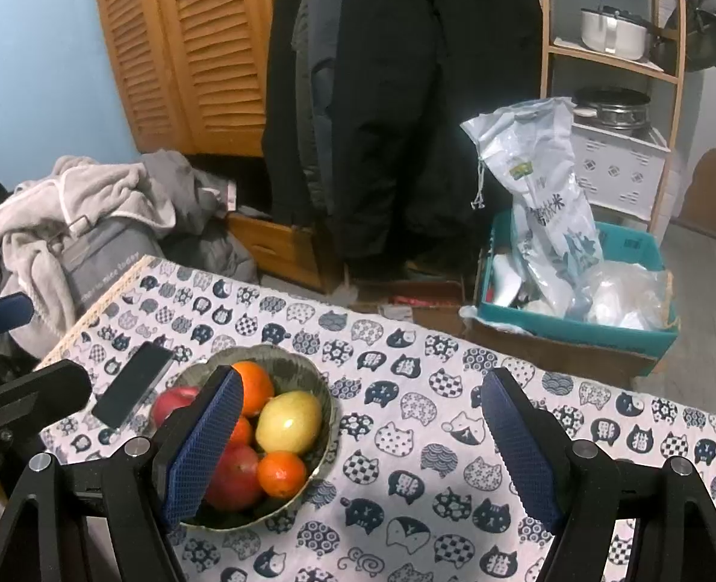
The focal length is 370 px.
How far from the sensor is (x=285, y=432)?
1.147 ft

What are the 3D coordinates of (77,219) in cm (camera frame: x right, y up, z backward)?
(-51.7, 12.5, -53.2)

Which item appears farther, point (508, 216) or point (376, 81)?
point (508, 216)

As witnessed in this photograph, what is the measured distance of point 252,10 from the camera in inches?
22.85

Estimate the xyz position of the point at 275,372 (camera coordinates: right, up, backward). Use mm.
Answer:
(-109, -108, -478)

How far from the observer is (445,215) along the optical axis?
2.207 feet

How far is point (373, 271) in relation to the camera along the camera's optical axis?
3.202 feet

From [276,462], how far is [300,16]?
0.675 m

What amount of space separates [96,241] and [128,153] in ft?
2.350

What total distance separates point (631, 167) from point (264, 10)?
0.793m

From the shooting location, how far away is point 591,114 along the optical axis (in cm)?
61.9

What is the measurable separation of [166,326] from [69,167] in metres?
0.526

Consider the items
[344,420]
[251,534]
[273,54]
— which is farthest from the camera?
[273,54]

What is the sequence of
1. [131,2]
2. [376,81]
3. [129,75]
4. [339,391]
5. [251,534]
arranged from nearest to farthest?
[251,534], [339,391], [376,81], [131,2], [129,75]

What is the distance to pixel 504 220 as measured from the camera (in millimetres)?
646

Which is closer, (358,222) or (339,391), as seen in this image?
(339,391)

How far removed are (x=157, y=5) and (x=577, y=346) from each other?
3.959 ft

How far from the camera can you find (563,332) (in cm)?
50.2

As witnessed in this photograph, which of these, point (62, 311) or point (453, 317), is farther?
point (453, 317)

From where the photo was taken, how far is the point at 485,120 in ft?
1.545

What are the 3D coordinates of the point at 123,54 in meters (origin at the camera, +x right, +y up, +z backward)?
(-0.755, 0.742, -0.829)

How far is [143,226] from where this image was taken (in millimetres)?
680

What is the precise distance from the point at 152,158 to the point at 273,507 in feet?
3.046
